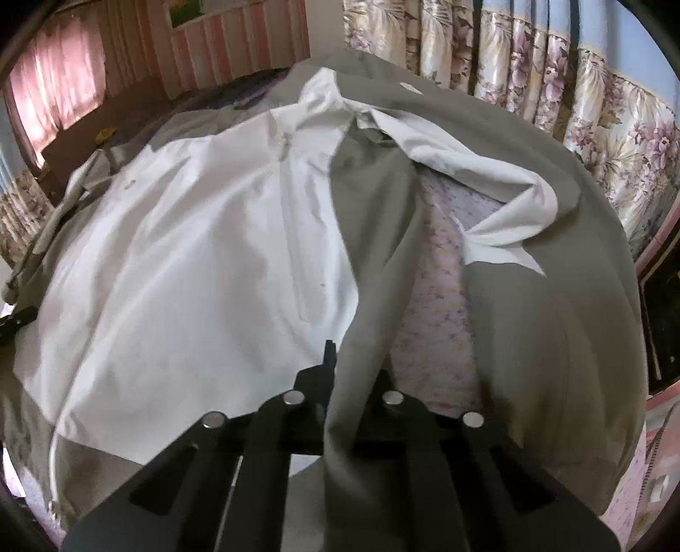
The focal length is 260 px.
**Question:** Work out how far the spot at pixel (369, 241) is from the spot at pixel (205, 313).
(1) 12.4 centimeters
(2) 26.8 centimeters
(3) 58.0 centimeters
**Answer:** 1

**Question:** Depth of the spot at pixel (551, 204) from the viewer?
(1) 12.6 centimeters
(2) 8.7 centimeters
**Answer:** 1

**Question:** Of the two, the spot at pixel (164, 92) and the spot at pixel (369, 241), which is closest to the camera?
(1) the spot at pixel (164, 92)
(2) the spot at pixel (369, 241)
**Answer:** 2

**Question:** Where along the depth axis is the spot at pixel (239, 381), counting from the camera?
(1) 6.4 centimeters
(2) 13.3 centimeters
**Answer:** 2

**Question:** Do you think the spot at pixel (242, 263) or the spot at pixel (415, 382) is closer to the camera?
(1) the spot at pixel (242, 263)
(2) the spot at pixel (415, 382)
**Answer:** 2

